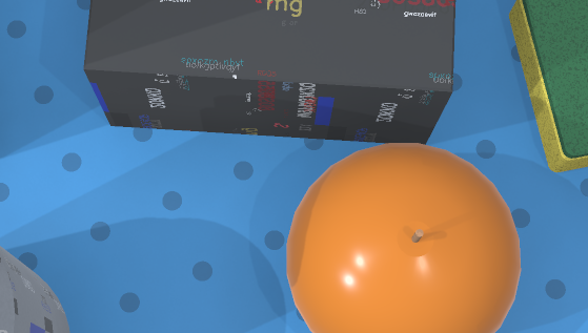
**what is distance of point [571, 47] to the camera
Measure in centimetres.**
Point [571, 47] is at a depth of 43.9 centimeters.

**Let me know the depth of the box @ [275, 38]. Measure in centimetres.**
Looking through the camera, the box @ [275, 38] is about 39.3 centimeters away.

**Kindly provide the distance between the box @ [275, 38] and point [106, 241]. Measure in centimetres.**
The box @ [275, 38] and point [106, 241] are 11.2 centimeters apart.

**How far is point [217, 211] from where the picture was taken? Measure in centimetres.**
The range from the camera to point [217, 211] is 45.0 centimeters.

**How far is point [153, 75] from where the picture was taken? Measure in centimetres.**
From the viewpoint of this photo, point [153, 75] is 39.1 centimeters away.

**Given 30 centimeters, is point [106, 241] nearer the camera than that? Write 1 for yes and 0 for no.**
0

**What depth does the camera see point [167, 116] at? Measure in centimetres.**
The camera sees point [167, 116] at a depth of 43.8 centimeters.

